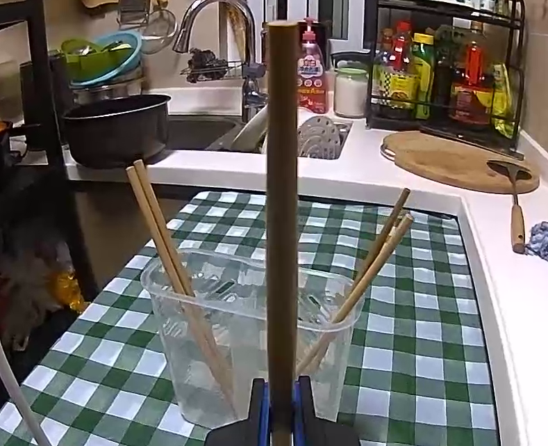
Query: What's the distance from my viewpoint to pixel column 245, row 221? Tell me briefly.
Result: It's 0.706 m away.
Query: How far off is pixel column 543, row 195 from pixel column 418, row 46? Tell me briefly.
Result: Estimated: 0.516 m.
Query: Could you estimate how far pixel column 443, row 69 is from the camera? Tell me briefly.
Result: About 1.033 m.
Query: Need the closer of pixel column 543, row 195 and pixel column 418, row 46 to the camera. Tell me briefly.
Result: Going with pixel column 543, row 195.
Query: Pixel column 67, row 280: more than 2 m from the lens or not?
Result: No.
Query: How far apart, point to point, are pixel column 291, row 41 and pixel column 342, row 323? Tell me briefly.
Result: roughly 0.208 m
